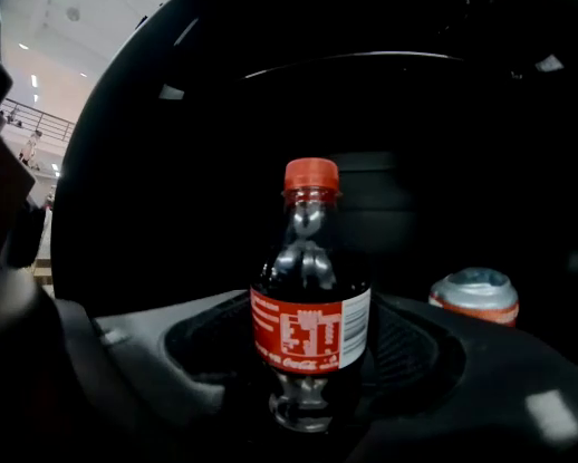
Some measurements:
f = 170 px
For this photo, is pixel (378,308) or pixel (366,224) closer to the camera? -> Pixel (378,308) is nearer the lens.
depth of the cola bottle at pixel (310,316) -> Its depth is about 59 mm.
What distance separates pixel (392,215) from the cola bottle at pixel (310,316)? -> Approximately 281 mm.
